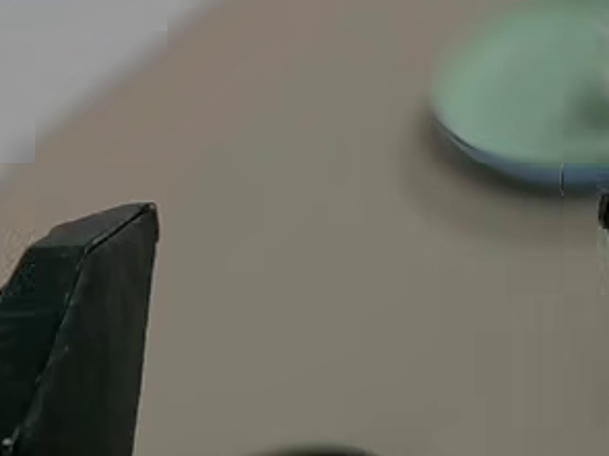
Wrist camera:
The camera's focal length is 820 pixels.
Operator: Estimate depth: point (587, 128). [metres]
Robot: 0.421 metres
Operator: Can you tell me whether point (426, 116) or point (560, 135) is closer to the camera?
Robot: Point (560, 135)
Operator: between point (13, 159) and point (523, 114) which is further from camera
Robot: Point (13, 159)
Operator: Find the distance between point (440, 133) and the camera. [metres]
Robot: 0.479 metres
